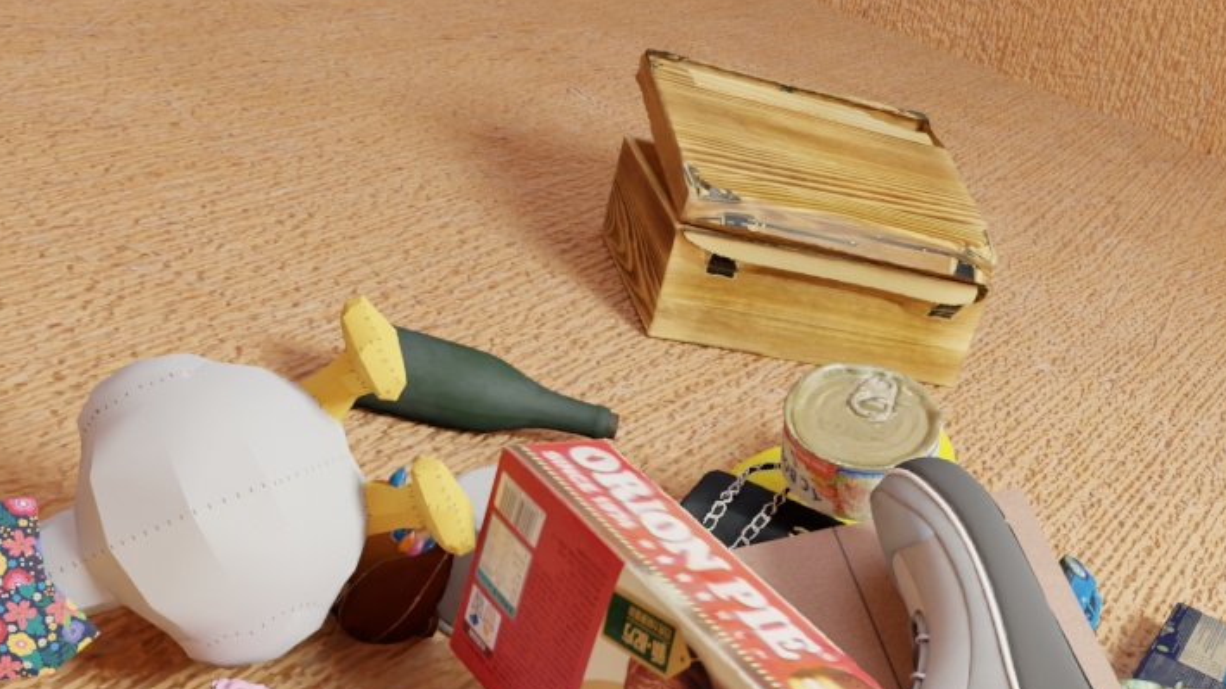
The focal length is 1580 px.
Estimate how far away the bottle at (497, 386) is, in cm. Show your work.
Endpoints: (356, 403), (616, 431)
Actual size ≈ 16.7 cm
Size in the image = √((616 - 356)² + (431 - 403)²) = 262 px
Distance from the camera = focal length · actual size / size in the image = 1580 · 16.7 / 262 = 100.7 cm
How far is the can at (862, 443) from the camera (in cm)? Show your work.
Endpoints: (782, 443), (941, 443)
Actual size ≈ 8.6 cm
Size in the image = 941 - 782 = 159 px
Distance from the camera = focal length · actual size / size in the image = 1580 · 8.6 / 159 = 85.5 cm
